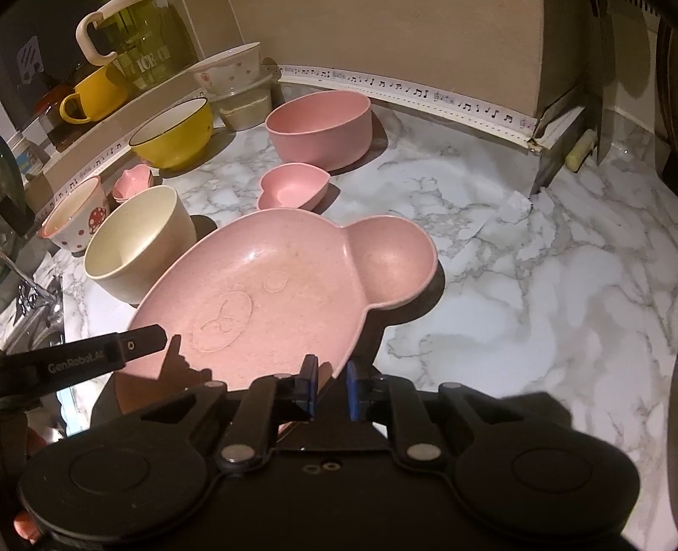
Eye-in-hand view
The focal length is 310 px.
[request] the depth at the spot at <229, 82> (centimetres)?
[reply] 36.0 centimeters
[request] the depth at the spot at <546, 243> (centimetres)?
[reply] 21.4 centimeters
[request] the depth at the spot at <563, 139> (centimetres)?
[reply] 23.2 centimeters
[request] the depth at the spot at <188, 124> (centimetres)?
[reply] 33.9 centimeters
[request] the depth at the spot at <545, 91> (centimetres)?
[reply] 18.1 centimeters
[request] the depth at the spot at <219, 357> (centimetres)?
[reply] 18.7 centimeters
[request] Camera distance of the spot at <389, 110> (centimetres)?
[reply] 30.1 centimeters
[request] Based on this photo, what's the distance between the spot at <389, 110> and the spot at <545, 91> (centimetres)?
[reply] 17.0 centimeters
